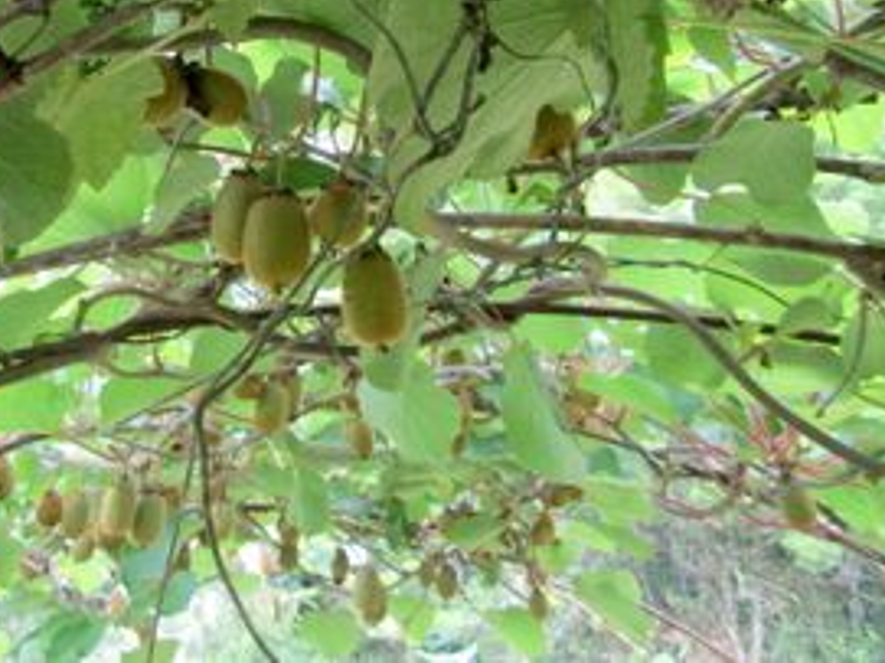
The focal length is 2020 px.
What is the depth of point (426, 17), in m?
0.960
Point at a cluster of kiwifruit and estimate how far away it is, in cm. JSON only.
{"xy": [289, 249], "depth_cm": 110.6}
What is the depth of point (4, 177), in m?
1.024
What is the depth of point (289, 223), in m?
1.108
